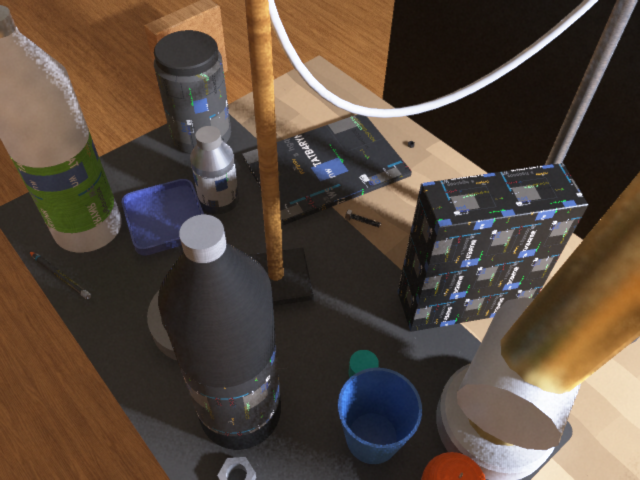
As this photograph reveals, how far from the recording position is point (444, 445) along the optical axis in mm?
646

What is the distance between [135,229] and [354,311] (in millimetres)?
306

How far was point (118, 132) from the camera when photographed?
1.98 m

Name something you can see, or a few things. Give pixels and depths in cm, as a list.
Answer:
- bottle (223, 335): 45.7 cm
- tray (160, 214): 82.8 cm

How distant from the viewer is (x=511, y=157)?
1.10 m

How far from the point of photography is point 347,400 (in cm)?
61.6

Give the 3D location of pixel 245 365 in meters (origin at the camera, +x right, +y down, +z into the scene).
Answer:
(-0.060, 0.101, 0.501)

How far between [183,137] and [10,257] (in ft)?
3.46

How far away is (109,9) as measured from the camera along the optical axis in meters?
2.39

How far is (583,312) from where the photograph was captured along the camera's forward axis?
418mm

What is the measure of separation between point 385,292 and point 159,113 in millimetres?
1491

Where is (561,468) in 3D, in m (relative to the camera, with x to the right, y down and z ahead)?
(0.248, 0.235, 0.639)

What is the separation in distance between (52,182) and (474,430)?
52.2cm

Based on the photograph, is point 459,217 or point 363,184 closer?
point 459,217

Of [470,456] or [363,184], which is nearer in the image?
[470,456]

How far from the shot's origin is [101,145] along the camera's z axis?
1944 millimetres

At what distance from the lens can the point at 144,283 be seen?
2.510ft

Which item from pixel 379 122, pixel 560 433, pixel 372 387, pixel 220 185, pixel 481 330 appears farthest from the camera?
pixel 379 122
